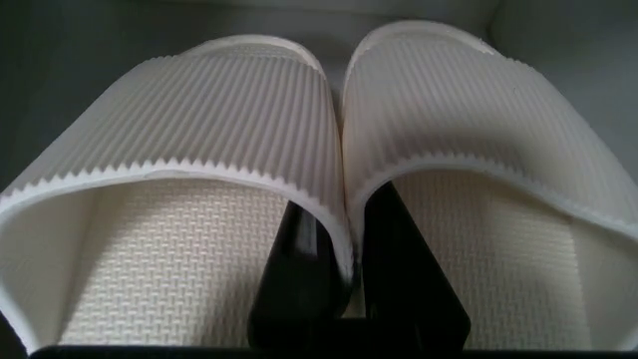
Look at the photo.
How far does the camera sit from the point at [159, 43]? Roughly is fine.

28 cm

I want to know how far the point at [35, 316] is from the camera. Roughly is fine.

10 cm

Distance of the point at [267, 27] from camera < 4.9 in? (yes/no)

no

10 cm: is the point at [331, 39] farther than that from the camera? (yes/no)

yes

